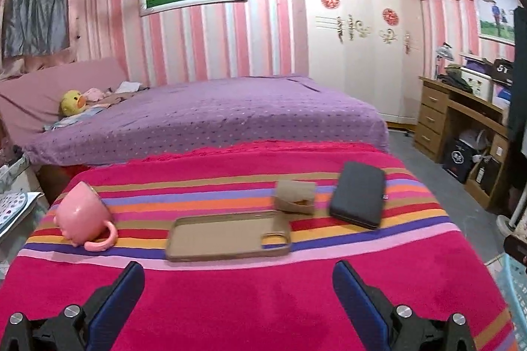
When you look at this picture and think about how far things are from the camera, which would you say is nearer, the crumpled brown paper cup or the striped pink blanket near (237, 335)? Answer in a sentence.
Answer:
The striped pink blanket is in front.
Report the depth value at the yellow duck toy. Answer in a sentence.
Answer:
Its depth is about 1.367m.
I need the width of the crumpled brown paper cup. Tell me briefly.
Answer:
The crumpled brown paper cup: about 0.053m.
For the purple cover and the black phone, which is farther from the camera? Answer in a sentence.
Answer:
It would be the purple cover.
From this vantage point, how far off is the pink mug? Answer in a sentence.
Answer:
Its depth is about 0.249m.
